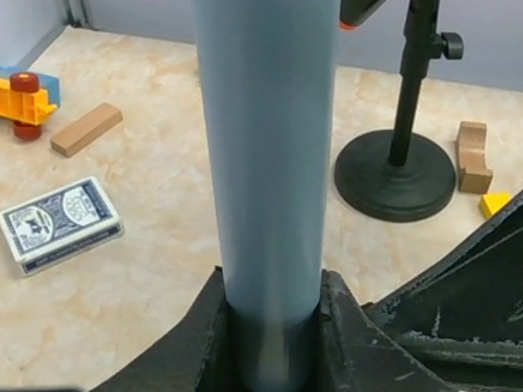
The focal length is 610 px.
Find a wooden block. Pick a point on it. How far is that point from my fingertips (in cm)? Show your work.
Where the fingertips would meet: pixel (279, 287), depth ≈ 14.9 cm
Wooden block: pixel (83, 130), depth ≈ 61.5 cm
Ahead = object depth - fingertip depth = 61.5 - 14.9 = 46.6 cm
Right of the fingertips ≈ -19.8 cm
Down from the fingertips ≈ -9.7 cm
Distance = sqrt(ahead^2 + right^2 + down^2) = sqrt(46.6^2 + (-19.8)^2 + (-9.7)^2) = 51.6 cm
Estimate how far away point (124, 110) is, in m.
0.655
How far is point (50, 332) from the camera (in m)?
0.465
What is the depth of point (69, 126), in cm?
62.0
